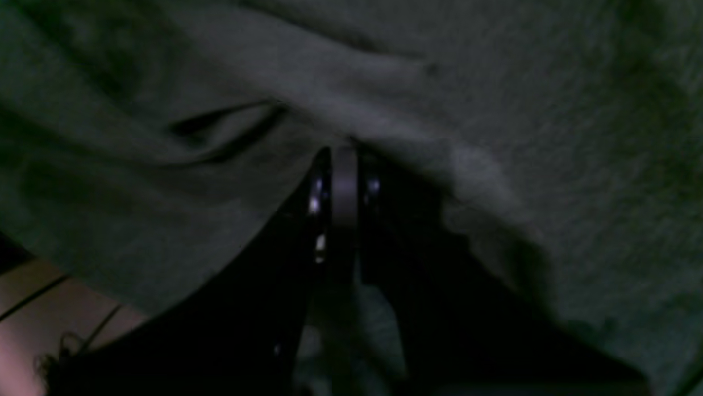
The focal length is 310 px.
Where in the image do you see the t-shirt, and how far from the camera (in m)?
(498, 107), 0.108 m

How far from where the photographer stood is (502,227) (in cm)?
12.0

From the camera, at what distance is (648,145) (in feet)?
0.33

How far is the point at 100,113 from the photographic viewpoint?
15.0 cm

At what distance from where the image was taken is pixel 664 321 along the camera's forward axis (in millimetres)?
116

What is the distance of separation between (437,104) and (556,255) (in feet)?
0.24

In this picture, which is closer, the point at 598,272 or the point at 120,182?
the point at 598,272

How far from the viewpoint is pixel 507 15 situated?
9.9 cm

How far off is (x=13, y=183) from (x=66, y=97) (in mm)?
81

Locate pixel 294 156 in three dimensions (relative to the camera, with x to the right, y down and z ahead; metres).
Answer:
(-0.025, -0.018, 0.133)

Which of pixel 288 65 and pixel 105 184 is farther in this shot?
pixel 105 184

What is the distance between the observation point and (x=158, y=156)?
148mm

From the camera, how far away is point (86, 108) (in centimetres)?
15.1

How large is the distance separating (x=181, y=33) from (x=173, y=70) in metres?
0.02

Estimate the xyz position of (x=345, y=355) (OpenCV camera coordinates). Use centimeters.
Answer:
(-0.3, 7.6, 15.0)

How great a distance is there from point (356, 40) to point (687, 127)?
0.11 meters

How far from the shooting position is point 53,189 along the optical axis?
176 millimetres
